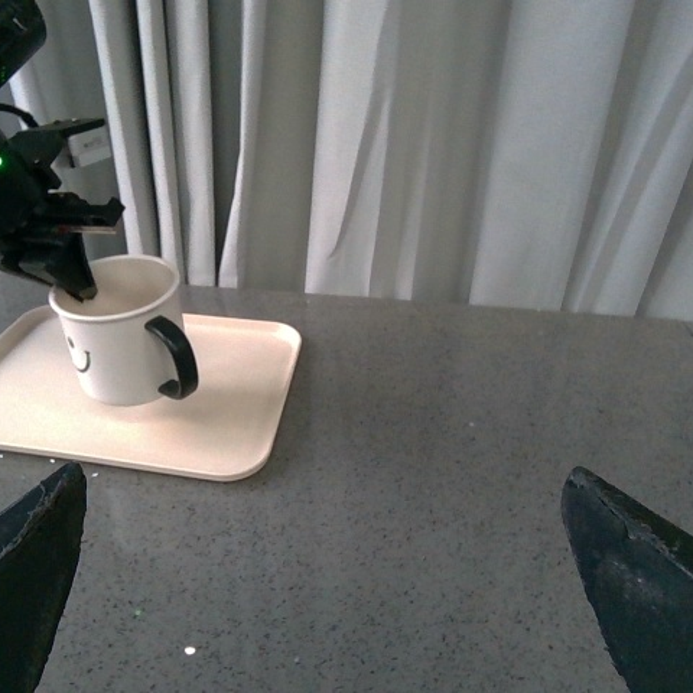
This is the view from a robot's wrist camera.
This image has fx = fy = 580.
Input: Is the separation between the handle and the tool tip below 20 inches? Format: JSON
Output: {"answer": true}
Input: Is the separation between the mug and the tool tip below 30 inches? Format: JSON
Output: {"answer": true}
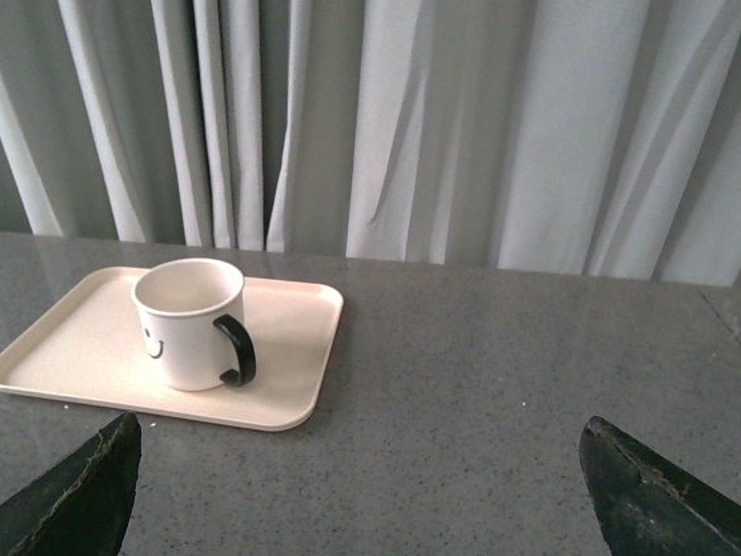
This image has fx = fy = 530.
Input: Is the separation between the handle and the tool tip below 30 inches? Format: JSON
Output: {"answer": true}
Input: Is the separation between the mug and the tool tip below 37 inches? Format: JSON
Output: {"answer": true}
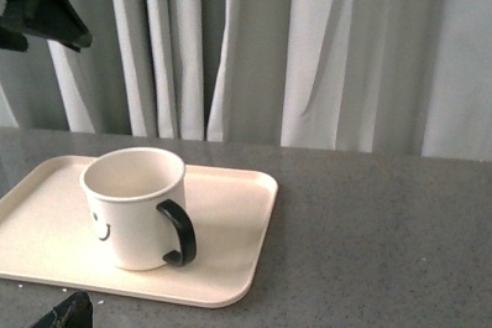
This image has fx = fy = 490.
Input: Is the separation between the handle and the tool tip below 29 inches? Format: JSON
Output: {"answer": true}
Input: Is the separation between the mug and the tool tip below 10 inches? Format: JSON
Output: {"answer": false}
